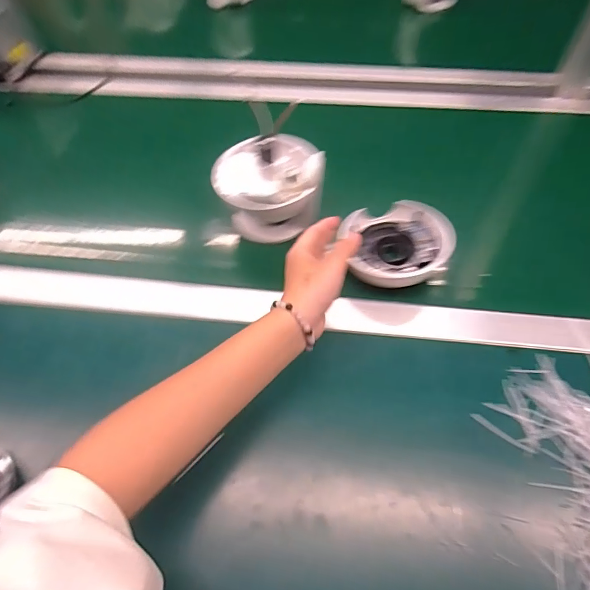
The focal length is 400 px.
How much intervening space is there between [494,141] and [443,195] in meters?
0.164

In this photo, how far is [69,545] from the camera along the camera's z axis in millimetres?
203

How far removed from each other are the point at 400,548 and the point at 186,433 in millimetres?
191

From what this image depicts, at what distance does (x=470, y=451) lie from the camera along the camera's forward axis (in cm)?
34.9

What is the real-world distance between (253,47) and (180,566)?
3.636ft

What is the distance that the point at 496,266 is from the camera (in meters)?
0.988

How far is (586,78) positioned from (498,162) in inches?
8.46

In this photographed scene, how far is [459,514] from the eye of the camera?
32.5 centimetres

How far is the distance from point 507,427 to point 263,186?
1.168ft

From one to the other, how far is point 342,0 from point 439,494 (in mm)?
1143

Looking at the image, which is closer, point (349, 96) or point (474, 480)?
point (474, 480)

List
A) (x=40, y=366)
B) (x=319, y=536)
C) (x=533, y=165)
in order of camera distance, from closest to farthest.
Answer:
1. (x=319, y=536)
2. (x=40, y=366)
3. (x=533, y=165)

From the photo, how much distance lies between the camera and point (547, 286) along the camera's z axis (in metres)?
0.910

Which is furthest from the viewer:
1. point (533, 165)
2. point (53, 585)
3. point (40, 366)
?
point (533, 165)

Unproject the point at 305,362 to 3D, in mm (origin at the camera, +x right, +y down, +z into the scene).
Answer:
(11, 70, 417)

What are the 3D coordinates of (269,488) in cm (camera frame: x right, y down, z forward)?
(-2.2, 16.4, 33.9)

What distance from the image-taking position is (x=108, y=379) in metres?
0.411

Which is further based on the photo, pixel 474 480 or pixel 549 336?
pixel 549 336

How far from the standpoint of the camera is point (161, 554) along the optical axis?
0.303 m

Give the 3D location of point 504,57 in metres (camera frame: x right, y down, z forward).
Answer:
(0.497, -0.563, 0.946)

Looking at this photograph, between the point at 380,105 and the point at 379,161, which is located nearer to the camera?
the point at 380,105

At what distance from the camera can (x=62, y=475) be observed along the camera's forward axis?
0.803ft

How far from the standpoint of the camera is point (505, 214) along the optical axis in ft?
3.062
